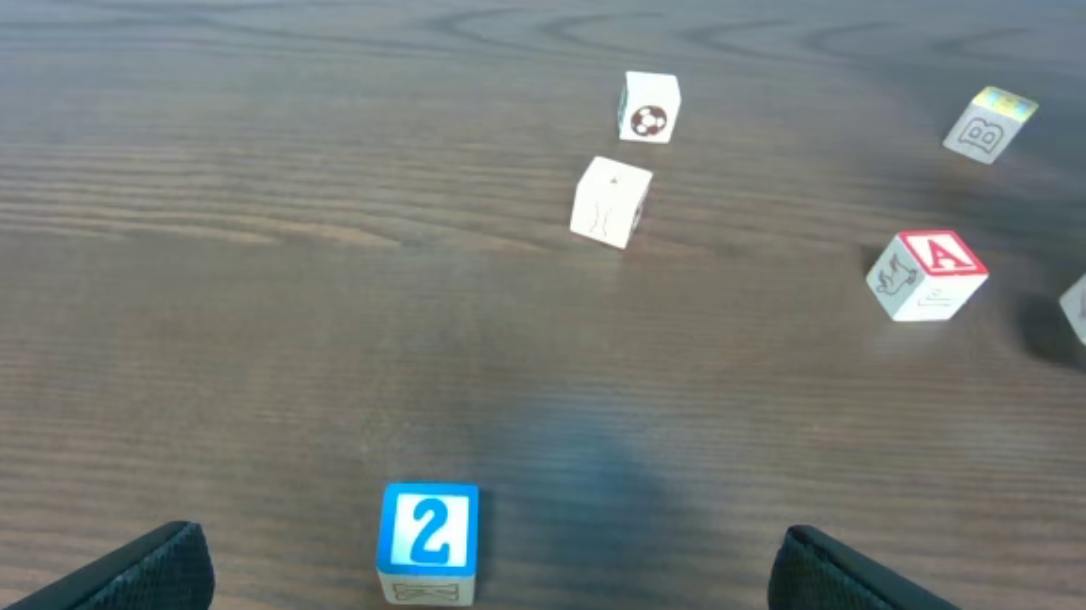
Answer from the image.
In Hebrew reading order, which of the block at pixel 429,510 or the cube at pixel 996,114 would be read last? the block
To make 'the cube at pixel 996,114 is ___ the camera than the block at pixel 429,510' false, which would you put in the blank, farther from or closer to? closer to
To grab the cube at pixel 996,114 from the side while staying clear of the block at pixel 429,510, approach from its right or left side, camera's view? right
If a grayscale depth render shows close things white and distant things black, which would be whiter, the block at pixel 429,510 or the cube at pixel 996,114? the block
